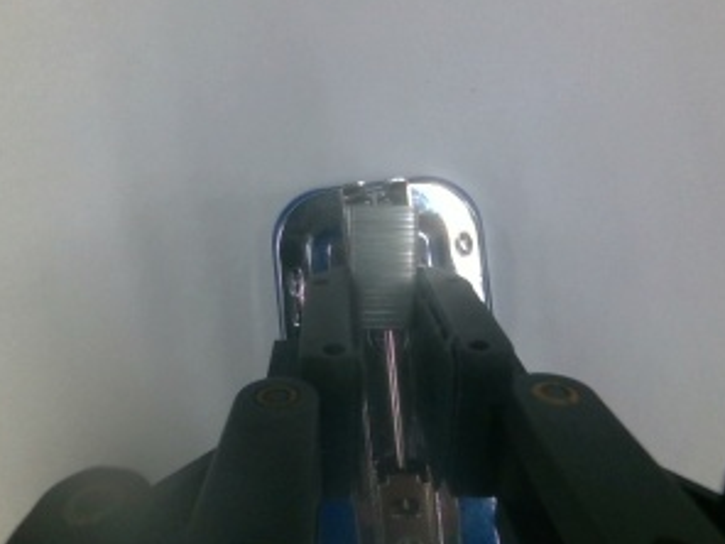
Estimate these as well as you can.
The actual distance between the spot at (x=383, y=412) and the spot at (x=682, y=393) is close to 4 in.
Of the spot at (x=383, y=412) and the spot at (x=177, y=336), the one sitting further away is the spot at (x=177, y=336).
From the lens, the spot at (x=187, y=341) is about 6 in away.
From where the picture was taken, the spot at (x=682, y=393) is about 6 in away.
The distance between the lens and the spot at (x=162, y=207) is 6 in.
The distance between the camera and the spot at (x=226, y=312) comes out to 6 in.
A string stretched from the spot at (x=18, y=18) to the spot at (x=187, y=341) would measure 5 in.
